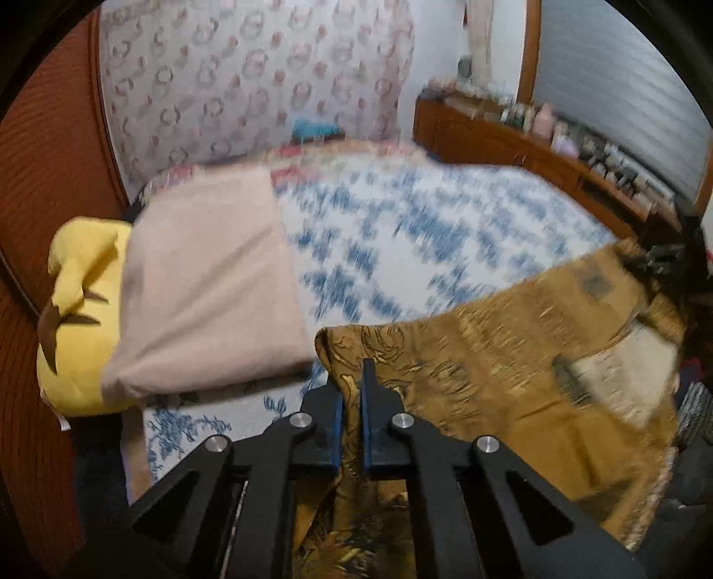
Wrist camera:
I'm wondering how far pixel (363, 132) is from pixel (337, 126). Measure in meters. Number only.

0.23

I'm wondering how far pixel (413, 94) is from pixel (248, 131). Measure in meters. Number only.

1.37

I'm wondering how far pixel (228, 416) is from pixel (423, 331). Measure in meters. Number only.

0.13

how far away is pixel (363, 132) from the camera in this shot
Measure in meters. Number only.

1.89

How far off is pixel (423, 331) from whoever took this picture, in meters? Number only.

0.17

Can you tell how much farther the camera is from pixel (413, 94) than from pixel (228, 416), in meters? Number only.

1.65

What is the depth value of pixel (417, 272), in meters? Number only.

0.23

